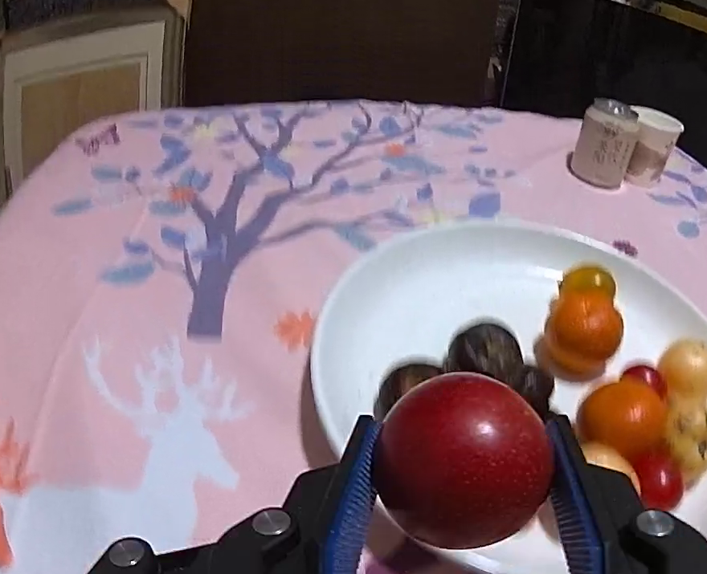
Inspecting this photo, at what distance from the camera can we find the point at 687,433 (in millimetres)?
192

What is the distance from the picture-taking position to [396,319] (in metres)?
0.29

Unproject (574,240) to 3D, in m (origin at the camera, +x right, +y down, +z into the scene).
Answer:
(0.158, -0.035, 0.330)

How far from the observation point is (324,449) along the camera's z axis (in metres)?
0.24

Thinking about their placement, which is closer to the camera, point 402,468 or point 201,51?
point 402,468

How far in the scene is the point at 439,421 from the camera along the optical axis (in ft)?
0.32

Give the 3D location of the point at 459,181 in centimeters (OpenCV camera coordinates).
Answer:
(10.0, -10.4, 46.6)

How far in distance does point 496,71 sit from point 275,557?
1416 mm

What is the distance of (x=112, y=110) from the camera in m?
1.14

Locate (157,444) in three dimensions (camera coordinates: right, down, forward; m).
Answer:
(-0.102, 0.076, 0.228)

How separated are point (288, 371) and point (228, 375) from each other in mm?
35

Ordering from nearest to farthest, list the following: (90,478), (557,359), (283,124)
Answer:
(90,478), (557,359), (283,124)

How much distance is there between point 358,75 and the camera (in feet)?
4.08

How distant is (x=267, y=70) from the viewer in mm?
1208

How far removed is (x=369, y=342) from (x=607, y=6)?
51.21 inches

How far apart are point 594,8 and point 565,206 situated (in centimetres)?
100.7

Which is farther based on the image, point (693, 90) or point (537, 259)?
point (693, 90)

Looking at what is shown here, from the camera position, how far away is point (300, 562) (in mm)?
72

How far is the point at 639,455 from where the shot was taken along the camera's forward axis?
195 mm

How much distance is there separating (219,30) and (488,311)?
1169 mm

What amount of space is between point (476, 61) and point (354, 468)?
135.6cm

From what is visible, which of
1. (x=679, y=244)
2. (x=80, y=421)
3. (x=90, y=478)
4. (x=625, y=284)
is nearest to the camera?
(x=90, y=478)

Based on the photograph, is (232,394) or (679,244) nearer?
(232,394)
